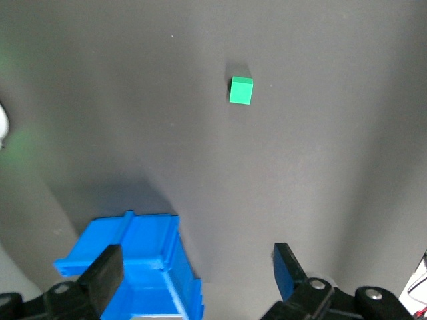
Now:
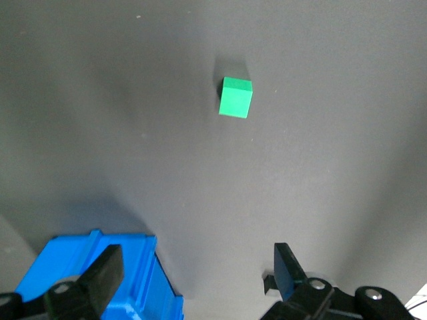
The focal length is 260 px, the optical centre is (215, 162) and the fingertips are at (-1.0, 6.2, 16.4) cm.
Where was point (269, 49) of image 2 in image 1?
[264, 54]
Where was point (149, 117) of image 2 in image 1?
[175, 109]
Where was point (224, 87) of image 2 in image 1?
[232, 81]
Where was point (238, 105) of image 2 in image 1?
[242, 95]
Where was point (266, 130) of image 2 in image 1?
[265, 116]
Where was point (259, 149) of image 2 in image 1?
[261, 132]
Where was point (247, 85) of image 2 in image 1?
[249, 80]
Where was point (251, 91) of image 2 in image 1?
[252, 84]
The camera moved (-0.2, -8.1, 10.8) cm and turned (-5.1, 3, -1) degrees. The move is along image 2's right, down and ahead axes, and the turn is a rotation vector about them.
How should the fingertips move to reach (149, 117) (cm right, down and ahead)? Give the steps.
Match in image 1: (175, 109)
Lens distortion: small
With the camera's turn undone = (175, 109) rotated by (5.1, -3, 1) degrees = (161, 83)
Parallax in y = 83 - 117 = -34 px
Pixels from centre = 83 - 162 = -79 px
Depth = (focal length * move down - pixels from centre * move ahead) / parallax = (260 * (-8.1) - (-79) * 10.8) / (-34) = (-2106 - (-853.2)) / (-34) = -1252.8 / (-34) = 36.8 cm
Right of the camera = (x - centre x) * depth / focal length = (149 - 215) * 36.8 / 260 = -9.3 cm
Down from the camera = (y - centre y) * depth / focal length = (117 - 162) * 36.8 / 260 = -6.4 cm
Offset = (right, down, depth) - fingertips = (-9.3, -6.4, 36.8) - (-1.0, 6.2, 16.4) = (-8.3, -12.6, 20.4) cm
Between the fingers? no
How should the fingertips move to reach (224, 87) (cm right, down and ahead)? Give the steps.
Match in image 1: (232, 81)
Lens distortion: small
With the camera's turn undone = (232, 81) rotated by (5.1, -3, 1) degrees = (220, 55)
Parallax in y = 55 - 87 = -32 px
Pixels from centre = 55 - 162 = -107 px
Depth = (focal length * move down - pixels from centre * move ahead) / parallax = (260 * (-8.1) - (-107) * 10.8) / (-32) = (-2106 - (-1155.6)) / (-32) = -950.4 / (-32) = 29.7 cm
Right of the camera = (x - centre x) * depth / focal length = (224 - 215) * 29.7 / 260 = 1.0 cm
Down from the camera = (y - centre y) * depth / focal length = (87 - 162) * 29.7 / 260 = -8.6 cm
Offset = (right, down, depth) - fingertips = (1.0, -8.6, 29.7) - (-1.0, 6.2, 16.4) = (2.0, -14.8, 13.3) cm
Between the fingers? no
